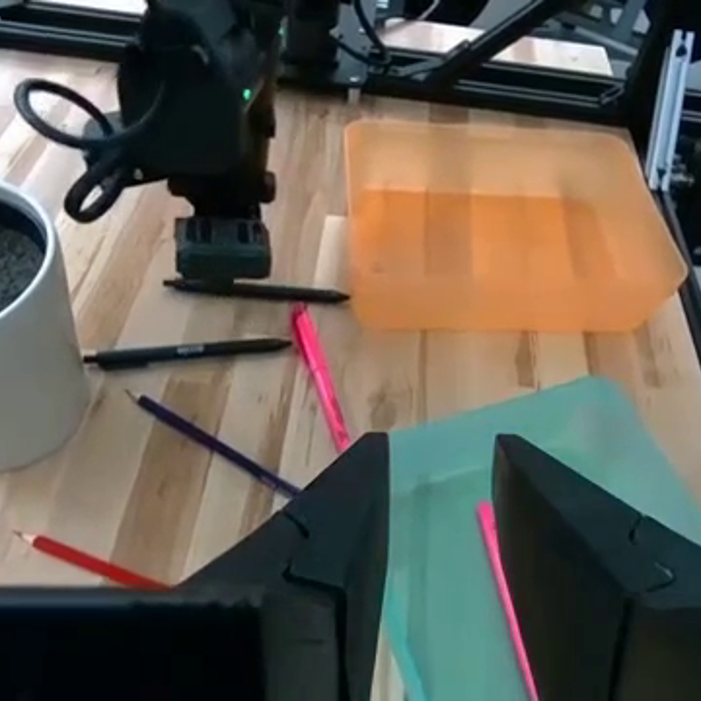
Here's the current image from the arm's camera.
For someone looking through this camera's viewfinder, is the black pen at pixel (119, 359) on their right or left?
Left.
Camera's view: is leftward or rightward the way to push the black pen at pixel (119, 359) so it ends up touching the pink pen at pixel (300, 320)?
Rightward.
